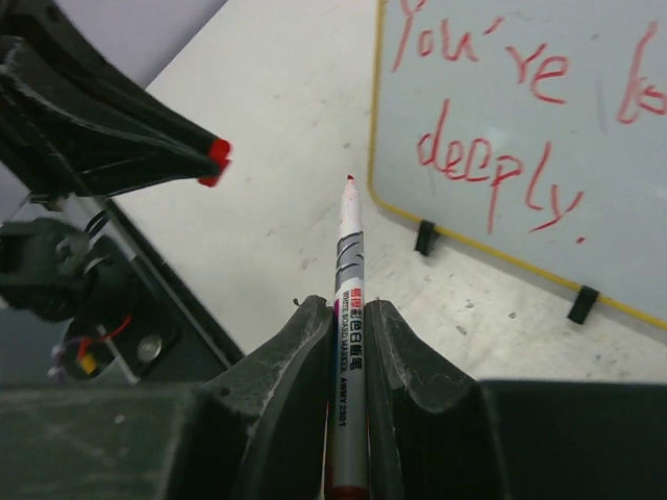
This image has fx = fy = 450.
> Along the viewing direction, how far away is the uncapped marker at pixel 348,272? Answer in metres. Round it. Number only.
0.15
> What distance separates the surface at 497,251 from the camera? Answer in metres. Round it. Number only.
0.38
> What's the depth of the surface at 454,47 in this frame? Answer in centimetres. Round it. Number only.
32
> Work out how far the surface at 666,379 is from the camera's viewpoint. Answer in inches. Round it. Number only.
13
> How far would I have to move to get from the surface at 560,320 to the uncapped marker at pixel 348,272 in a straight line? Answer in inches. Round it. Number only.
11
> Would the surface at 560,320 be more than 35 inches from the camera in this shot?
Nope
